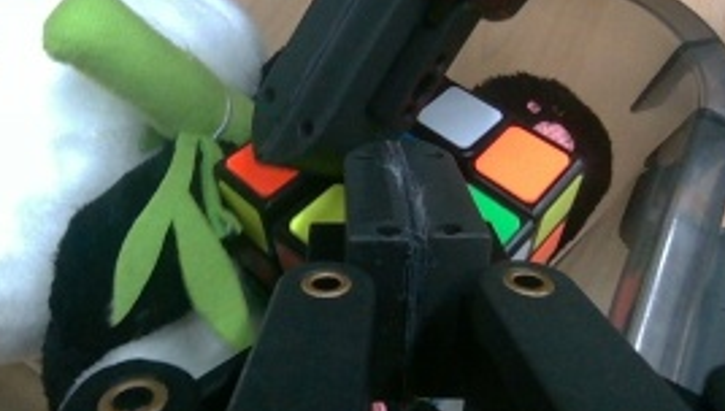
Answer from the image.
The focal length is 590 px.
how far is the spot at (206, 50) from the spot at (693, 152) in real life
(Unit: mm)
116 mm.
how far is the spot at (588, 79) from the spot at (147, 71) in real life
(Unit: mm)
111 mm.
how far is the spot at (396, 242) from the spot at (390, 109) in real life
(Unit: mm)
30 mm.
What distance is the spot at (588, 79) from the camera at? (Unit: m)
0.157 m.
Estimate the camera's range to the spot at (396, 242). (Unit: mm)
74 mm.
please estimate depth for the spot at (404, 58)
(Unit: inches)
3.9 in.
